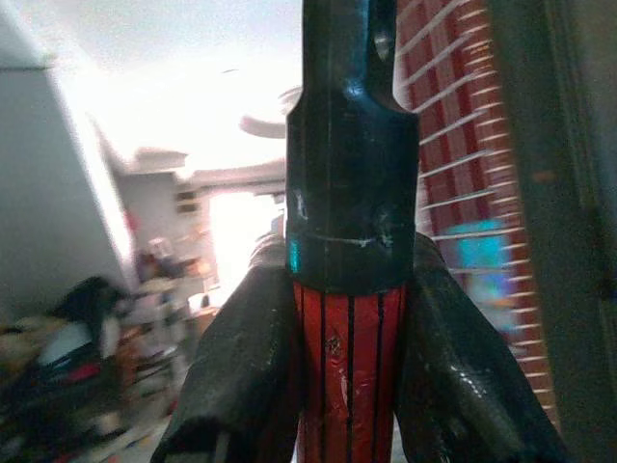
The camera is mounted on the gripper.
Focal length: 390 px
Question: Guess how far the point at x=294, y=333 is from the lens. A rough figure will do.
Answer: About 0.07 m

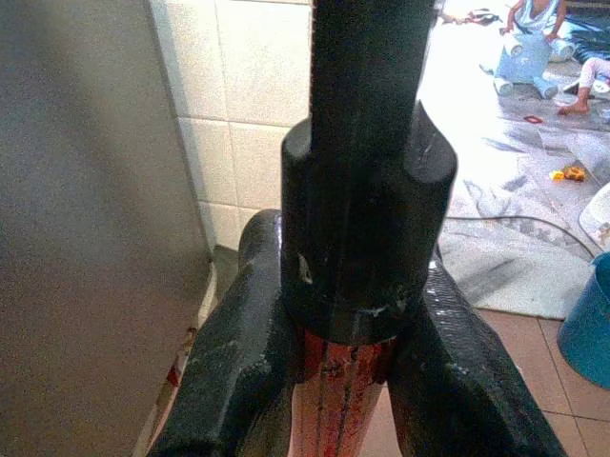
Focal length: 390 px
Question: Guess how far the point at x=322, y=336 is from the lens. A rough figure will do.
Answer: About 0.07 m

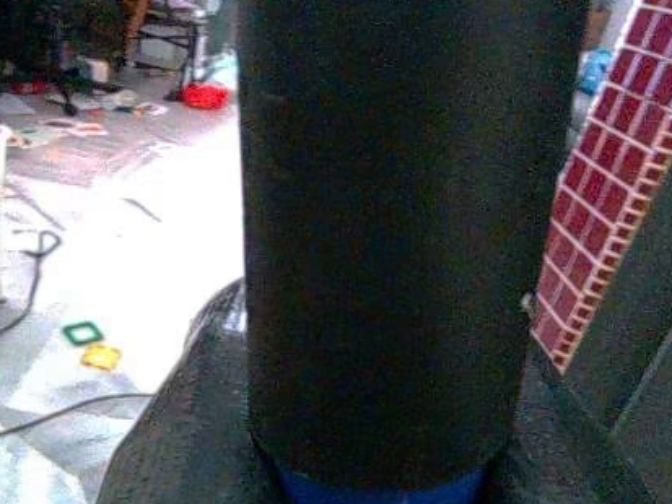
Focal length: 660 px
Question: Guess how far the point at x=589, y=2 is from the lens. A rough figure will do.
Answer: About 0.06 m

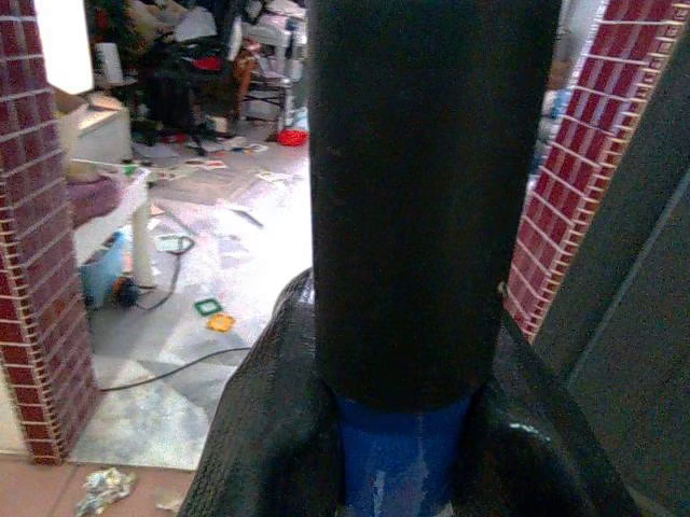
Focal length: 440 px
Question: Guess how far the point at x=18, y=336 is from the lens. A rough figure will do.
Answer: About 0.73 m

